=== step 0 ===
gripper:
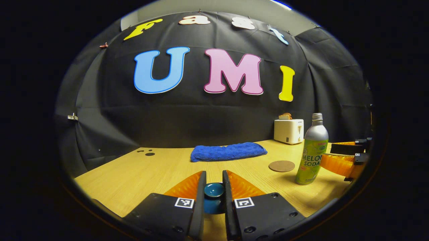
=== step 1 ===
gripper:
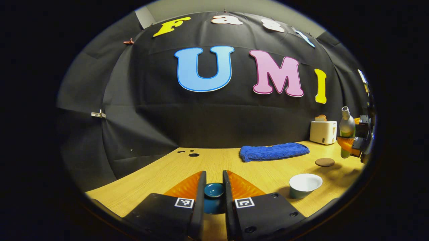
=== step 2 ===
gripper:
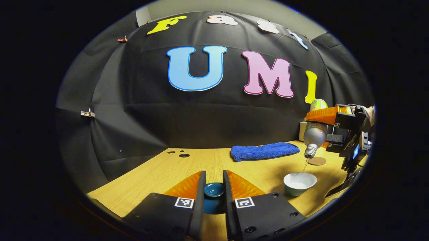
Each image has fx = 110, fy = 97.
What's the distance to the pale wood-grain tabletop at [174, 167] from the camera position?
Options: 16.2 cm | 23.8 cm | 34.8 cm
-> 34.8 cm
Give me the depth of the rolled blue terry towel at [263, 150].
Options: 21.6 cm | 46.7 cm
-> 46.7 cm
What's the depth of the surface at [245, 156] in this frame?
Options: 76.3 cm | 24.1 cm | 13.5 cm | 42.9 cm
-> 42.9 cm
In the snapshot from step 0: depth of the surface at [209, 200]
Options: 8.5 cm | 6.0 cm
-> 8.5 cm
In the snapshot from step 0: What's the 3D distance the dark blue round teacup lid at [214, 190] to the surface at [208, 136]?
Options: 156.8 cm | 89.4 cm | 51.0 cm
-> 51.0 cm
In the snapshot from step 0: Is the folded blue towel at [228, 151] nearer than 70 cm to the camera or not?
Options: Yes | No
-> Yes
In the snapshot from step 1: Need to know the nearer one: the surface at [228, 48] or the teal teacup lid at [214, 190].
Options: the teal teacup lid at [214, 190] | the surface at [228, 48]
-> the teal teacup lid at [214, 190]
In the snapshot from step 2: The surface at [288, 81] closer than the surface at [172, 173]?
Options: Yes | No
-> No
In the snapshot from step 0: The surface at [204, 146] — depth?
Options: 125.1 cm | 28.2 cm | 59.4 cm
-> 59.4 cm
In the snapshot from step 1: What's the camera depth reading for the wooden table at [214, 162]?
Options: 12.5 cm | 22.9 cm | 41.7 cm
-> 41.7 cm
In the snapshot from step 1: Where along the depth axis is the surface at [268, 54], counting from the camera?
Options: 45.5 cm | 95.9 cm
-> 45.5 cm
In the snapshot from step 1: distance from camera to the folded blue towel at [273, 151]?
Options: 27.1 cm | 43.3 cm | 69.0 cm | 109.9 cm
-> 43.3 cm
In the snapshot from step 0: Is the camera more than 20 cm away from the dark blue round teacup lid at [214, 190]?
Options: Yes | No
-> No
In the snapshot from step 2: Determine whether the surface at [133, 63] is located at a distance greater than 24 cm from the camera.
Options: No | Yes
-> Yes
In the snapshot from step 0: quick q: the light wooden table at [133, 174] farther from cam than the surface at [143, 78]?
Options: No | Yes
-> No
